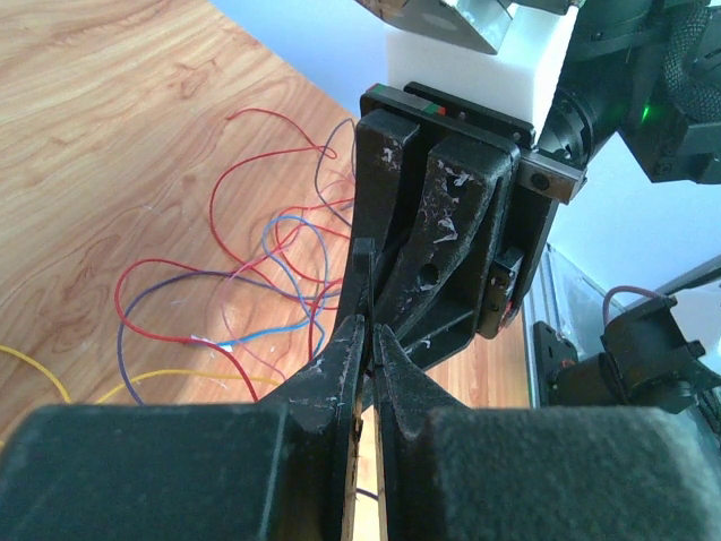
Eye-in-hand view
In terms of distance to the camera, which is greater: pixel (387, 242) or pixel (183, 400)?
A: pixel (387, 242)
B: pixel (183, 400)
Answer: B
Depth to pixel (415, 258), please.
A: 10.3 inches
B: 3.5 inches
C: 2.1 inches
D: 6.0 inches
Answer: D
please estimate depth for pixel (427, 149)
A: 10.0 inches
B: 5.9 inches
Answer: B
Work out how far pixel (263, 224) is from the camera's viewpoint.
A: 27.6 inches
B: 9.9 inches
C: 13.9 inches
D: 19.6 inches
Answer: C
